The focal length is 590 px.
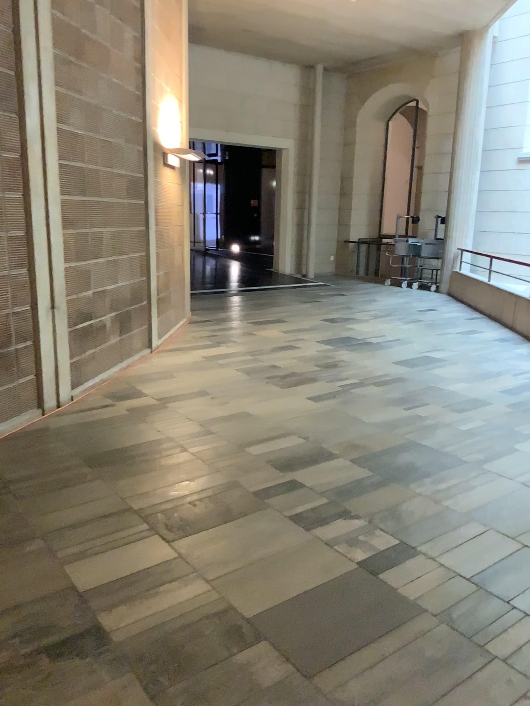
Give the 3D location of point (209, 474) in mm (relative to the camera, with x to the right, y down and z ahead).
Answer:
(-327, 717, 3410)

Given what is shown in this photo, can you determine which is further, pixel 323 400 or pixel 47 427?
pixel 323 400

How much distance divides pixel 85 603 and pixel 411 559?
1384mm

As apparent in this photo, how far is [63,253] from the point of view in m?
4.38

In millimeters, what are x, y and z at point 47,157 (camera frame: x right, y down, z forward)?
(-1531, -1354, 4102)

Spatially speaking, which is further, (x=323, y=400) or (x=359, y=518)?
(x=323, y=400)

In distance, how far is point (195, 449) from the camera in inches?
148

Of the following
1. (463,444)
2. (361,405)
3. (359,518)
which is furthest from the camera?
(361,405)

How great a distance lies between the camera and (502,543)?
9.00 feet

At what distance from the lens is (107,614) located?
2215mm

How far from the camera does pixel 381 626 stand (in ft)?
7.17

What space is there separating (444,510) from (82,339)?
316cm

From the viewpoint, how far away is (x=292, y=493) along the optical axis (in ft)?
10.5

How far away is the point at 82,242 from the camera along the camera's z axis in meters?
4.72

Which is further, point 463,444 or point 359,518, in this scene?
point 463,444

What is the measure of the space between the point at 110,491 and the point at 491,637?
1.98 meters

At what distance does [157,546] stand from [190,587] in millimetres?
349

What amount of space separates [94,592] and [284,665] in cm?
83

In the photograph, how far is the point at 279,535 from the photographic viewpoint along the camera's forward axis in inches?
110

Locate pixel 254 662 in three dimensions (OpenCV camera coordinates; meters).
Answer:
(-0.04, 1.06, 2.00)

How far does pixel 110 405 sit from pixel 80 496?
5.03 ft

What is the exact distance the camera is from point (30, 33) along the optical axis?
386 centimetres

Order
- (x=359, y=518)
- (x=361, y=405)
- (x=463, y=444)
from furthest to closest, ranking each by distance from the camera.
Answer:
(x=361, y=405)
(x=463, y=444)
(x=359, y=518)
